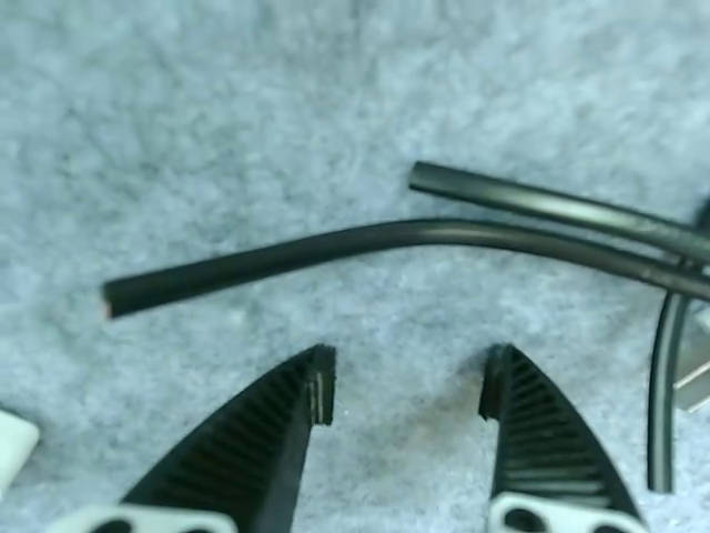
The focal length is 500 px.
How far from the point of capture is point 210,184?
0.495 feet

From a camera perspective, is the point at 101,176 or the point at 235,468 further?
the point at 101,176

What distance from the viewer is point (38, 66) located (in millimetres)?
136

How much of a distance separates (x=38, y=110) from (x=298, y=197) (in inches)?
3.01

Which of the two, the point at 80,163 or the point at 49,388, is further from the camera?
the point at 49,388

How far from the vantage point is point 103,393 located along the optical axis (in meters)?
0.186

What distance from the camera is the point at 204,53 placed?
135mm

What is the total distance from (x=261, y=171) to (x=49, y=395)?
122 millimetres

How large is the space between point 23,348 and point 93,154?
8.0 centimetres

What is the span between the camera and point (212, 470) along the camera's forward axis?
0.293 feet

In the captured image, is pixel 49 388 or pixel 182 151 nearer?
pixel 182 151

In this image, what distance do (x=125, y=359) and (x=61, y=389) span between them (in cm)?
3.0

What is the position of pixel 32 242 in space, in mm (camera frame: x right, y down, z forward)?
(-107, -8, 160)

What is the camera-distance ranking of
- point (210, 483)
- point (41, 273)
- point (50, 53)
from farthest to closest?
point (41, 273), point (50, 53), point (210, 483)

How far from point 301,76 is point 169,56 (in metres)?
0.036

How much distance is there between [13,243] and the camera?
160 mm

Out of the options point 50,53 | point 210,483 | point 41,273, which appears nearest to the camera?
point 210,483

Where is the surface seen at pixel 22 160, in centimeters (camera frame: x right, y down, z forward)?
(-10.2, -3.1, 14.8)

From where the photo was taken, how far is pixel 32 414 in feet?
0.626

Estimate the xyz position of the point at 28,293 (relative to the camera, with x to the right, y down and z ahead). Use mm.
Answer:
(-114, 9, 168)

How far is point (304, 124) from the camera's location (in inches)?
5.62

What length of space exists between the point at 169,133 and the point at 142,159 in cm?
1.2

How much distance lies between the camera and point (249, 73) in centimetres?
13.7
